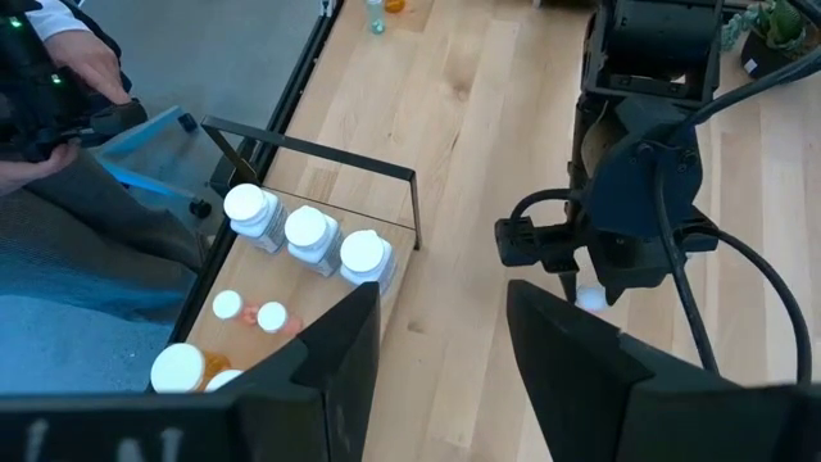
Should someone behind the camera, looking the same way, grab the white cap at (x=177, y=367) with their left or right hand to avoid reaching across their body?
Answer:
left
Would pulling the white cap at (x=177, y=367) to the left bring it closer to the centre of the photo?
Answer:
no
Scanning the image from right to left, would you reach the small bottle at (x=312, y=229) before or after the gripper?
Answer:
after
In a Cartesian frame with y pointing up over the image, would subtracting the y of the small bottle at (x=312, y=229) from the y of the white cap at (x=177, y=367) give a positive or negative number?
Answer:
negative
